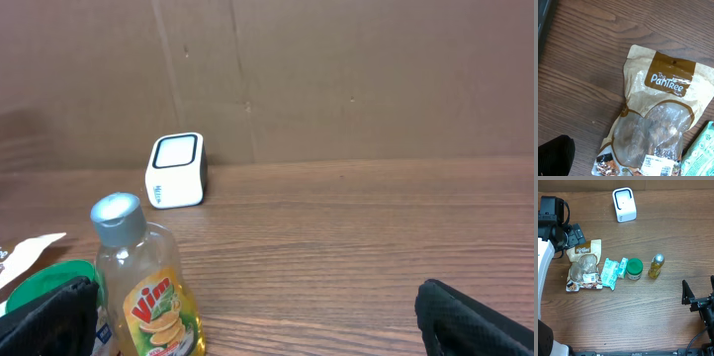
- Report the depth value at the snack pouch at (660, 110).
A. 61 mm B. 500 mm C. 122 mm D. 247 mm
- D
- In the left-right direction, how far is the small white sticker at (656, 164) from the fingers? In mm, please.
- Right 12 mm
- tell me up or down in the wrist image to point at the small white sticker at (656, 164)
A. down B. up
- A
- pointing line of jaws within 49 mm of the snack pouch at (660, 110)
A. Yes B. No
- B
